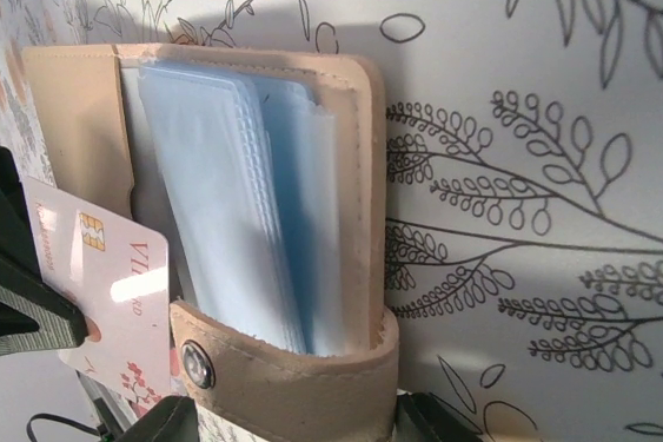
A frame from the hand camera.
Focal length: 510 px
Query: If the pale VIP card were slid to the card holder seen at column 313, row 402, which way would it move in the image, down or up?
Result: down
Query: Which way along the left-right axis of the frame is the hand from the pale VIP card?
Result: right
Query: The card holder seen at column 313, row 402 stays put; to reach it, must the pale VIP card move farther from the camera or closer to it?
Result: closer
